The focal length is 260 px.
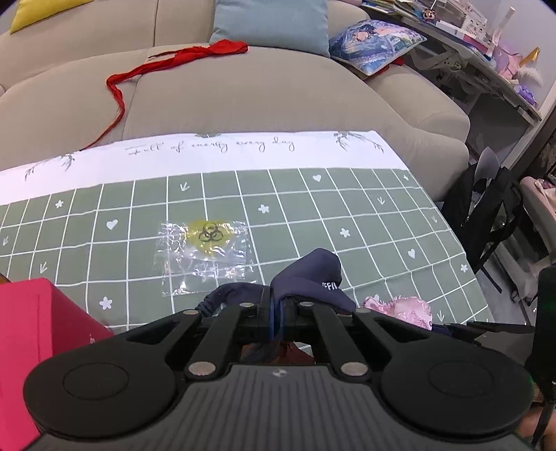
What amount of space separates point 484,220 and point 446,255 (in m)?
0.50

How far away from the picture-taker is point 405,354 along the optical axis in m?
0.06

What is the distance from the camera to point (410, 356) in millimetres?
60

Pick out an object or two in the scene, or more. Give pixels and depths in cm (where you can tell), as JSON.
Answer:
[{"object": "green checked tablecloth", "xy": [348, 208], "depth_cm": 34.5}, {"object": "red box", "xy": [31, 333]}, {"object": "black bag", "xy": [487, 215], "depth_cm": 62.7}, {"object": "beige sofa", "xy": [243, 97], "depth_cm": 47.3}, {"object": "navy blue cloth", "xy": [313, 274]}, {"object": "red ribbon", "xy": [146, 69], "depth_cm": 47.1}]

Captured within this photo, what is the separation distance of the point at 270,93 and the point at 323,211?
0.33 metres

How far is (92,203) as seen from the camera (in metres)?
0.26

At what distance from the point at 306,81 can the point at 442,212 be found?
2.057 ft

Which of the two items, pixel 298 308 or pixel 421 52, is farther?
pixel 421 52

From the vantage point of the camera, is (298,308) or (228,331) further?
(298,308)

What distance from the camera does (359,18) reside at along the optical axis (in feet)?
2.67

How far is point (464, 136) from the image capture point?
697mm

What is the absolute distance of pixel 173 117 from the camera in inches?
16.06

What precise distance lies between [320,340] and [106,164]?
37.2 cm

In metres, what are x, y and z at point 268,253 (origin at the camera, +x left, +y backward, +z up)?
(0.013, -0.279, -0.023)

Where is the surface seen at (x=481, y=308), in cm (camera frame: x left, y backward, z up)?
(-30.0, -29.0, -11.4)

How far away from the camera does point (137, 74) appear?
464mm

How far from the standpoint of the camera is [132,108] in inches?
16.19

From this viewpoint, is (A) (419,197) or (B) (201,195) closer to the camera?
(B) (201,195)
